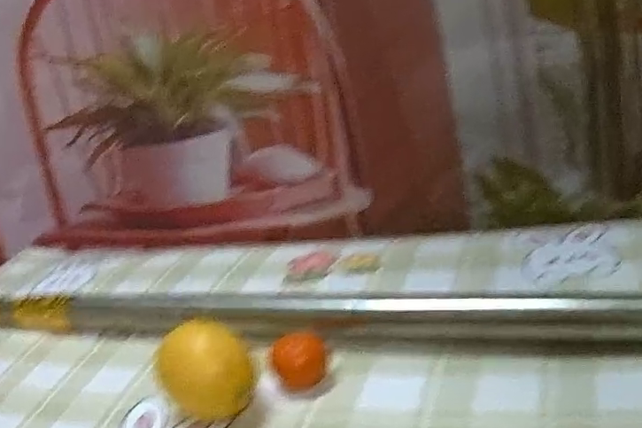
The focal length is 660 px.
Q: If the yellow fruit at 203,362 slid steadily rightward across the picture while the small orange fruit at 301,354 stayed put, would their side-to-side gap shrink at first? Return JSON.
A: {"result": "yes"}
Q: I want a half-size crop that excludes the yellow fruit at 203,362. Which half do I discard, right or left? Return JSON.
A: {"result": "left"}
